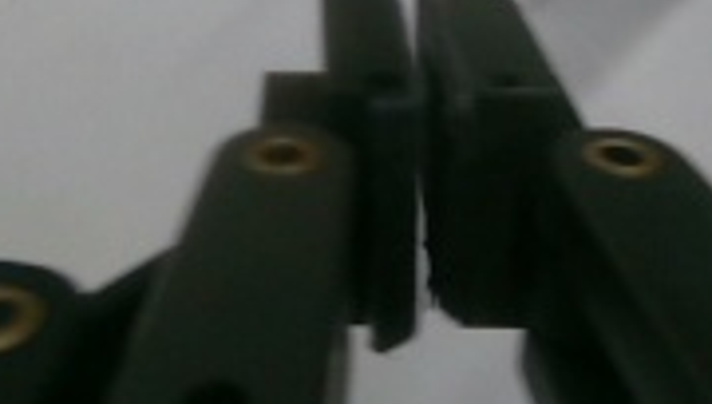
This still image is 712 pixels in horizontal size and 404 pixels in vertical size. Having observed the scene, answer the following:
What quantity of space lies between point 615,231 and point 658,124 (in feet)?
0.41

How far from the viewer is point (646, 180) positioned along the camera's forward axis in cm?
7.8

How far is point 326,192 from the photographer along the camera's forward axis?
0.08 m

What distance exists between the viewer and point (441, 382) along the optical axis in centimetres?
16.4

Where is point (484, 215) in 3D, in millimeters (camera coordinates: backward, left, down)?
(-88, -13, 1)

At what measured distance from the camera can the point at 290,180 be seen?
78 mm

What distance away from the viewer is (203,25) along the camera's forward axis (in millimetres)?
189

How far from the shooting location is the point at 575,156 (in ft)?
0.27

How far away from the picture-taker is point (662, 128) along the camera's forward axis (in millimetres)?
187

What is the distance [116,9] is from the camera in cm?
18.9

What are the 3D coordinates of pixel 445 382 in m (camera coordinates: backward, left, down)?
(-0.164, -0.016, 0.033)

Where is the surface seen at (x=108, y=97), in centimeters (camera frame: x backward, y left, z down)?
(-18.0, 5.2, -2.2)

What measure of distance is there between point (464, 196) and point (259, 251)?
26mm

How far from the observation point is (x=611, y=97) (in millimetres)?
189

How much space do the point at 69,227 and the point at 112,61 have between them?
0.04 meters
